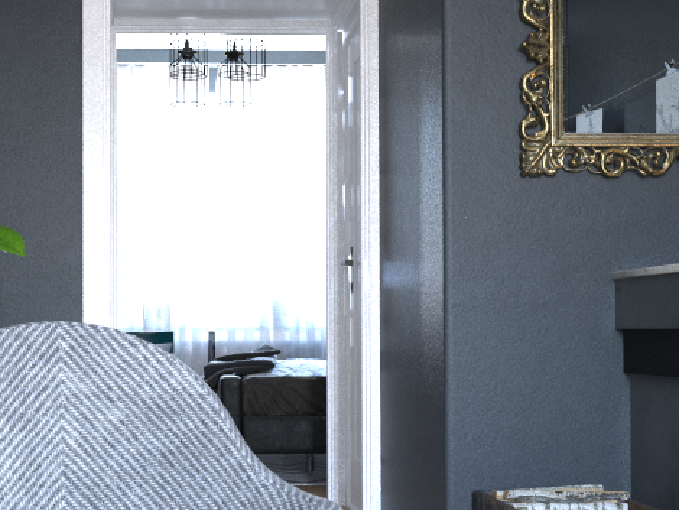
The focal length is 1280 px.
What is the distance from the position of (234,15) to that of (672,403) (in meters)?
3.01

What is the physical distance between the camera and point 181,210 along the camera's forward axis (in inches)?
370

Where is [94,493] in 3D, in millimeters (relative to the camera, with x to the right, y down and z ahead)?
(-345, 337, 1774)

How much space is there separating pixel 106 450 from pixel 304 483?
4958 mm

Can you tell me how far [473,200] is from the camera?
391 cm

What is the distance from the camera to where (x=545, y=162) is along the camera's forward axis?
392 centimetres

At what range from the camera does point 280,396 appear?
6.76 metres

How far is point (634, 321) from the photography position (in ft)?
12.5

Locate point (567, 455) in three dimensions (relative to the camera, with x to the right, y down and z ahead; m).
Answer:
(0.68, 0.60, 3.90)

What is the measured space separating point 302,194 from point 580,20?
18.6 feet

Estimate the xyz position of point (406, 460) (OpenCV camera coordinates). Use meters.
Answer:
(0.23, 0.71, 4.43)

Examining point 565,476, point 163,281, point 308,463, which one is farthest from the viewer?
point 163,281

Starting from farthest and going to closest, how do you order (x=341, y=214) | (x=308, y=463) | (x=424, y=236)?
(x=308, y=463)
(x=341, y=214)
(x=424, y=236)

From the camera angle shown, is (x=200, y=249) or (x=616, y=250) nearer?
(x=616, y=250)

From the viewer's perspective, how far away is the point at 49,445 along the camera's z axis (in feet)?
5.78

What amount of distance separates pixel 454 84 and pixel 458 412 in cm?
98

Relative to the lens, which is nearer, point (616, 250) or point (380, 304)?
point (616, 250)

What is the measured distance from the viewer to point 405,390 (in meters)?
4.46

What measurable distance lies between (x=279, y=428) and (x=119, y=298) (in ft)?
9.93

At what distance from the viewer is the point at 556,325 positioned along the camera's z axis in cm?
392

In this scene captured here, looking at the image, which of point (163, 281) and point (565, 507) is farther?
point (163, 281)

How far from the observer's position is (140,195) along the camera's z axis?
30.9ft

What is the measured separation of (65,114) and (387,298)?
142cm
